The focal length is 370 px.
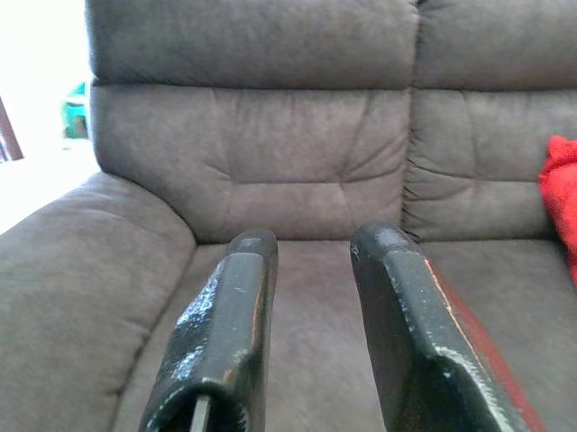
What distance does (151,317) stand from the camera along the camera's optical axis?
526mm

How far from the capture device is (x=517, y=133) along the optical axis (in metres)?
0.752

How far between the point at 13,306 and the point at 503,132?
2.863 feet

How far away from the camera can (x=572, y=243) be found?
24.98 inches

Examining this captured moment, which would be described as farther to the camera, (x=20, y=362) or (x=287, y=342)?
(x=287, y=342)

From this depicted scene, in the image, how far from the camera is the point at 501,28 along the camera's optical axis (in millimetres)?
698

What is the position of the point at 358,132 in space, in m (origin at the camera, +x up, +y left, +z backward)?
(0.157, -0.142, -0.746)

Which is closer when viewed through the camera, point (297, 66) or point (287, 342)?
point (287, 342)

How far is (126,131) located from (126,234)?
23.4cm

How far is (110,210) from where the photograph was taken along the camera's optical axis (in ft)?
2.091

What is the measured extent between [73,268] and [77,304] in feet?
0.205

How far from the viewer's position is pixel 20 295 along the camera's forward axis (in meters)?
0.414

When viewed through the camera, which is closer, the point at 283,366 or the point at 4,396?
the point at 4,396

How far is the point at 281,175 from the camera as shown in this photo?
2.425ft

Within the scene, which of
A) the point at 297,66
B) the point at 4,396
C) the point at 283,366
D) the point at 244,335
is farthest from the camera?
the point at 297,66

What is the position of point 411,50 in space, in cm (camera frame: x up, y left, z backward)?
(31.5, -24.3, -72.0)

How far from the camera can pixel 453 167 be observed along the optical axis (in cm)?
76.7

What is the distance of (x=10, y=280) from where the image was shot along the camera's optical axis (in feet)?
1.407

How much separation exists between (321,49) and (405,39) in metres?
0.168

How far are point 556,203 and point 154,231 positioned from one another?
77.0 centimetres

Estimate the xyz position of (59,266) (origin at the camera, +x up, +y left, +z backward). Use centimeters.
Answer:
(-7.6, 29.9, -47.0)

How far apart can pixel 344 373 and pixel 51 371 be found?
0.322m

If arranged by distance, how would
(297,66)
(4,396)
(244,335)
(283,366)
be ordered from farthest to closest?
(297,66) > (283,366) > (4,396) > (244,335)
